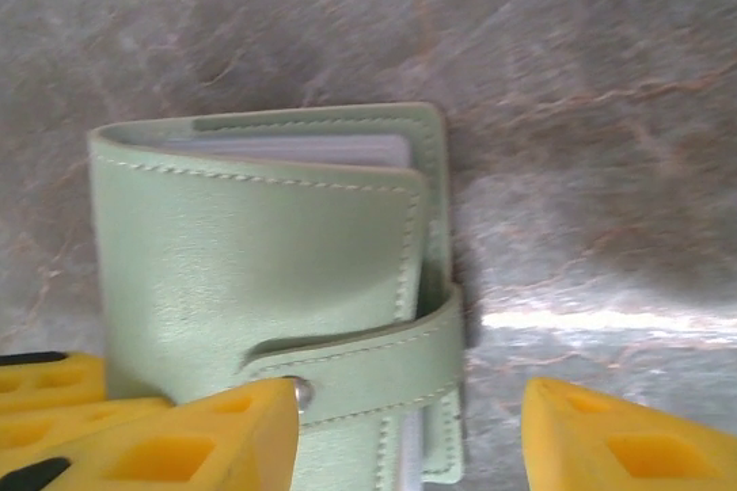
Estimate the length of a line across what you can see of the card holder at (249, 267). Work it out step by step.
Physical span ≈ 7.9 cm
Opposite edges: (108, 338), (458, 309)
Span in the image = √((458 − 108)² + (338 − 309)²) = 351 px
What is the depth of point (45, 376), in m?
0.131
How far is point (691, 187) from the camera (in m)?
0.100
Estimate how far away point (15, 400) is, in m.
0.119
